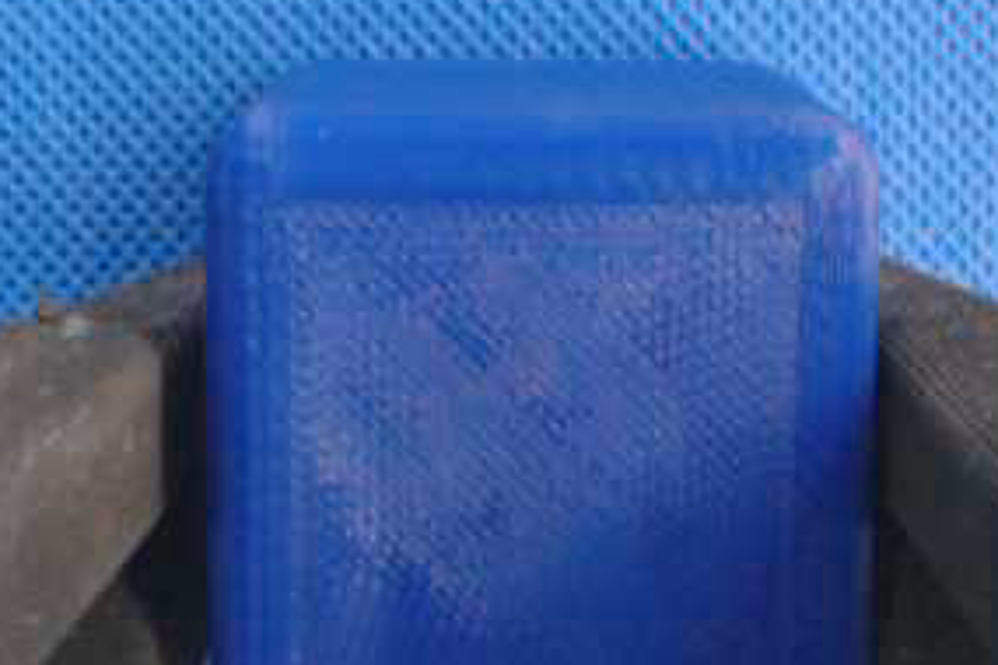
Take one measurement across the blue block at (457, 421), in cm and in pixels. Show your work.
Physical size ≈ 3.8 cm
Edge pixels: (211, 421), (870, 421)
Apparent size = 870 - 211 = 659 px
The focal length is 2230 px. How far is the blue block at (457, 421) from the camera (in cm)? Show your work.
Distance from the camera = focal length · physical size / apparent size = 2230 · 3.8 / 659 = 12.9 cm
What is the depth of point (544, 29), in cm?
16.9
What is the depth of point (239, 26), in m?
0.17
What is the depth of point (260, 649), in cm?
12.9
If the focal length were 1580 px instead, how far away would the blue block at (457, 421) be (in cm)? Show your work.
Distance from the camera = focal length · physical size / apparent size = 1580 · 3.8 / 659 = 9.1 cm
